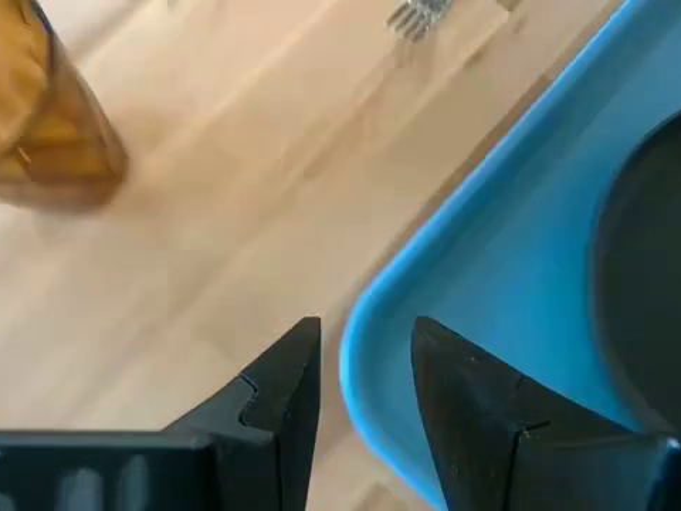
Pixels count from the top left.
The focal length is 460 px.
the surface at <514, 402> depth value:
6.6 cm
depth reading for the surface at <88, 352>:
26.6 cm
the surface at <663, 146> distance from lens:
29.6 cm
